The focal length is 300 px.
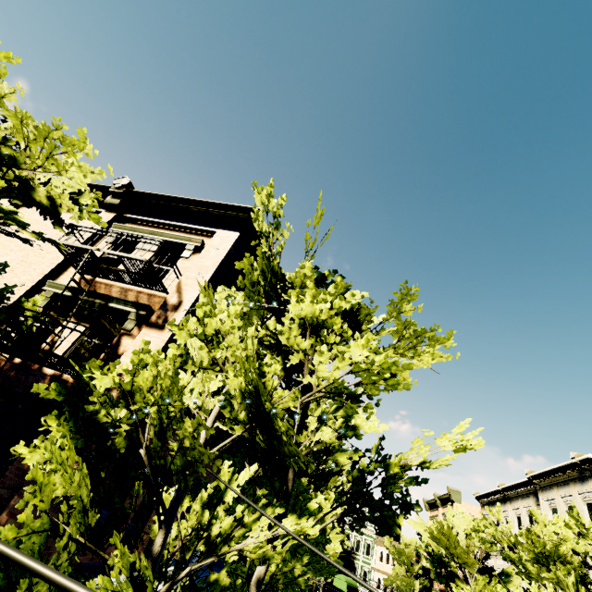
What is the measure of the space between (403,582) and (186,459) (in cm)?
4399

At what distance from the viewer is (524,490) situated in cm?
2233

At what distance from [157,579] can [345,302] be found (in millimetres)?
5492

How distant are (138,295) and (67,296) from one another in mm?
2067

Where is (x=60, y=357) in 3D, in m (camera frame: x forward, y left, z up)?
(6.05, 4.82, -1.26)

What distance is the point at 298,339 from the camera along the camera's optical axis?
4820 mm

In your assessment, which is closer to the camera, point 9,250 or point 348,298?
point 348,298

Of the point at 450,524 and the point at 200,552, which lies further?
the point at 450,524

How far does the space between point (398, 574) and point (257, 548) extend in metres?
43.8

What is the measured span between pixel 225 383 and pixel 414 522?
2389 cm

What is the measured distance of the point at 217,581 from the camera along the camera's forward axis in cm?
431

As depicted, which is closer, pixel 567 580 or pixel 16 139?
pixel 16 139

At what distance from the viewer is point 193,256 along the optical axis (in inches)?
389

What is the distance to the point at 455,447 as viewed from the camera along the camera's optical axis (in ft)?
14.2

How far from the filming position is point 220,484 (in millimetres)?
5348

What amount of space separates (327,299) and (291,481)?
3273 mm

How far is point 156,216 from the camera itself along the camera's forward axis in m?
11.5

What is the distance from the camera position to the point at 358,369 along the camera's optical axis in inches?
154

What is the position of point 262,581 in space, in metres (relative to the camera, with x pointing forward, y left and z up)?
(4.44, 0.51, -4.28)

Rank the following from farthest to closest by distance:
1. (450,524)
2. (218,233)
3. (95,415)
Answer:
1. (450,524)
2. (218,233)
3. (95,415)

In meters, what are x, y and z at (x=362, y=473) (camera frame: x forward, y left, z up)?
(4.55, -1.02, -2.72)

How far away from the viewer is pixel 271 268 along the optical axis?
566 centimetres

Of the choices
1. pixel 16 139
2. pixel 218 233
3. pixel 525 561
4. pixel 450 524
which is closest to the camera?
pixel 16 139
